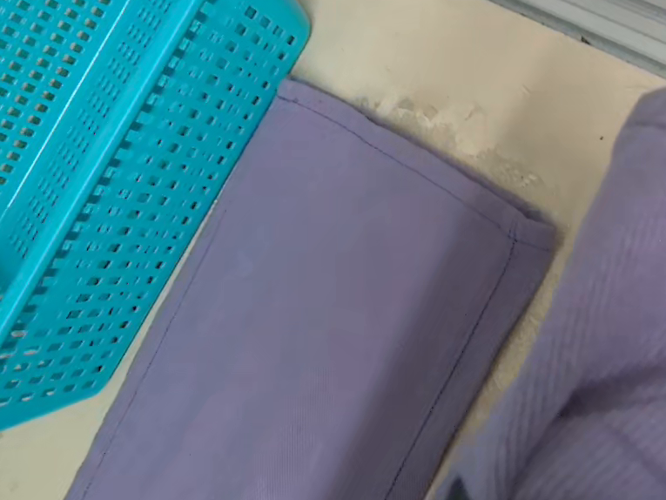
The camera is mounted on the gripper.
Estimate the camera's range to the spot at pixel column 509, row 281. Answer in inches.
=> 11.6 inches.
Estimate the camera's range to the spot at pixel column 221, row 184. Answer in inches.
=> 16.7 inches.
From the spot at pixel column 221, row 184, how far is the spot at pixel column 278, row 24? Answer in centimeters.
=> 10.9 centimeters.
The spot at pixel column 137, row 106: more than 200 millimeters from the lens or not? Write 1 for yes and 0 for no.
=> 1
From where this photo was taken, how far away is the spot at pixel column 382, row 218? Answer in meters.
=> 0.348 meters.
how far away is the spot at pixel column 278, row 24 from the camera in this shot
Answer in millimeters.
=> 371 millimeters.
